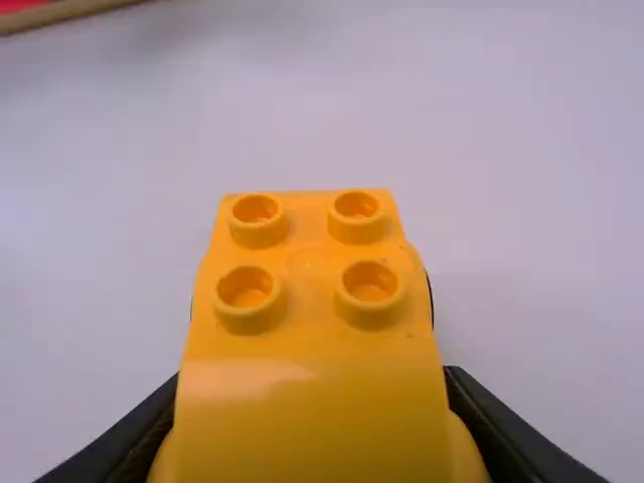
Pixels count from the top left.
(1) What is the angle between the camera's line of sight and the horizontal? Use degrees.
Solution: 50°
